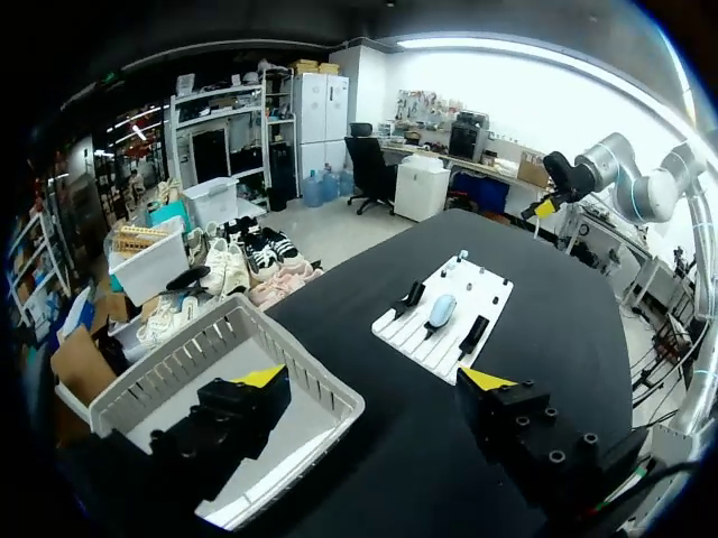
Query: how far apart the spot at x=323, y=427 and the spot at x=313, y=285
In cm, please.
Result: 27.6
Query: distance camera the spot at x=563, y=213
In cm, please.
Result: 228.4
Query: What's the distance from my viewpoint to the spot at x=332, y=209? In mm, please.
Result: 2880
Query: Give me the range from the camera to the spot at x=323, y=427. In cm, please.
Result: 23.8
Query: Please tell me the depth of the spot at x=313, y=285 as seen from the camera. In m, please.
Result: 0.450
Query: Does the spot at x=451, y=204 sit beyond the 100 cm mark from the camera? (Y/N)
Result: Y.
